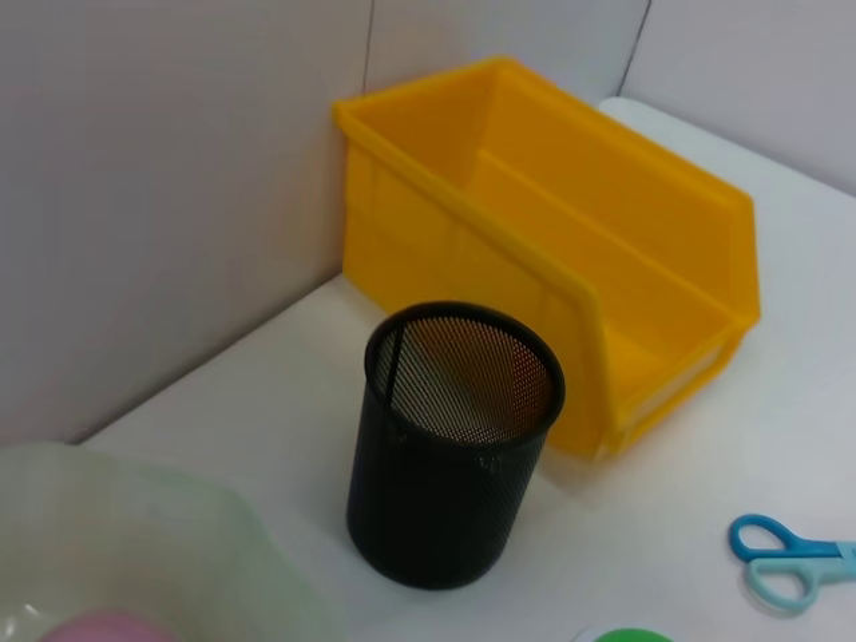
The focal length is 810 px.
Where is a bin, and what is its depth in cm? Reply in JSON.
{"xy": [535, 256], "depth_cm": 37.5}
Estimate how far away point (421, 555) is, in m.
0.358
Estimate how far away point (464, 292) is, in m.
0.431
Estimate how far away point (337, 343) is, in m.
0.483
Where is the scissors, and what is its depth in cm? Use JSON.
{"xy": [789, 559], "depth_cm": 40.8}
